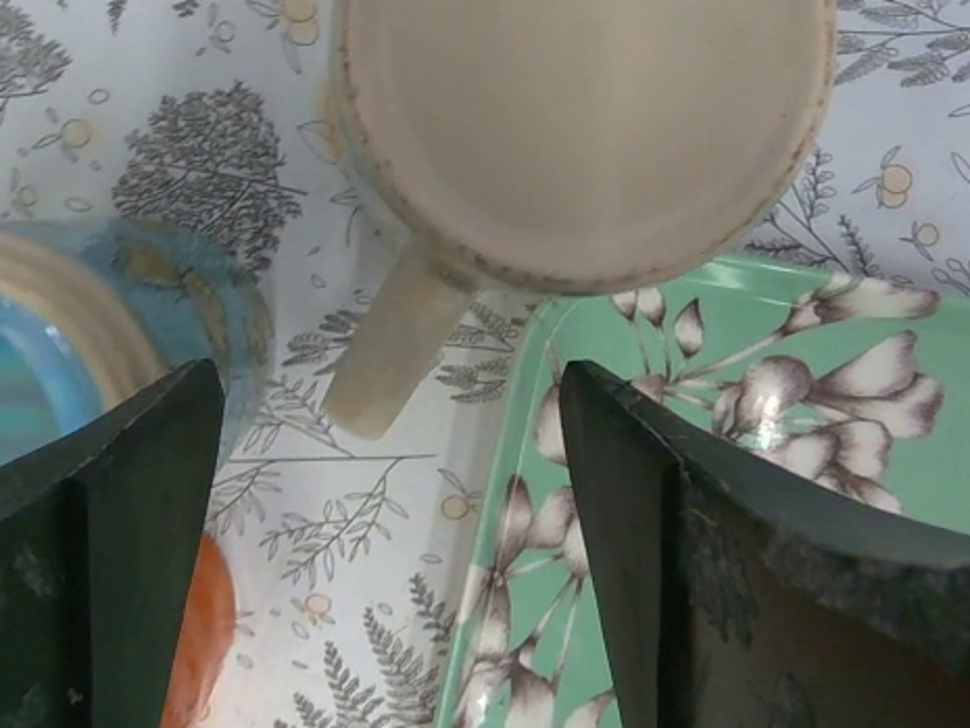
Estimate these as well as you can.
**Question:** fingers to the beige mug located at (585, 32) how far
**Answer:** The gap is 7.1 cm.

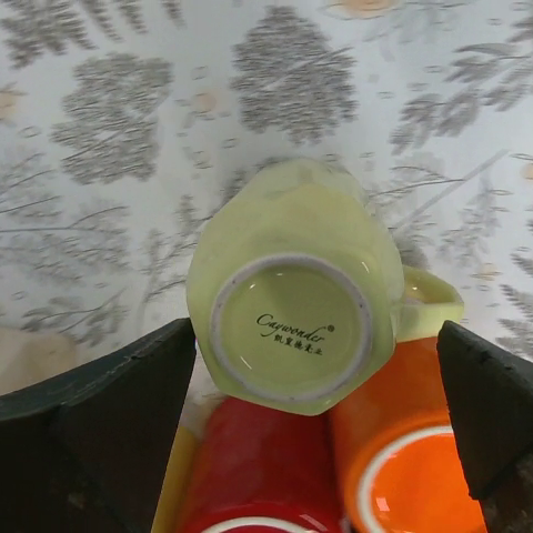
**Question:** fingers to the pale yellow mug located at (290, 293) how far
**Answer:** The gap is 3.6 cm.

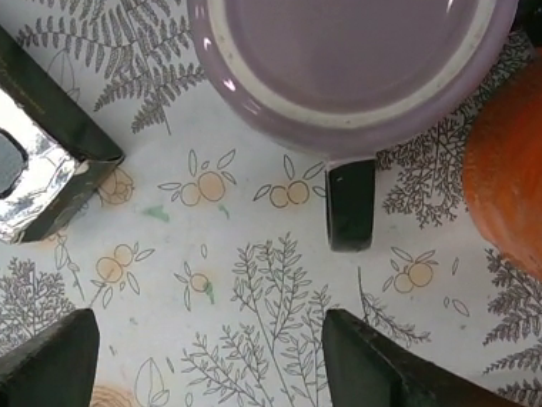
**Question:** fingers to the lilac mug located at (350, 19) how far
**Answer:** The gap is 8.6 cm.

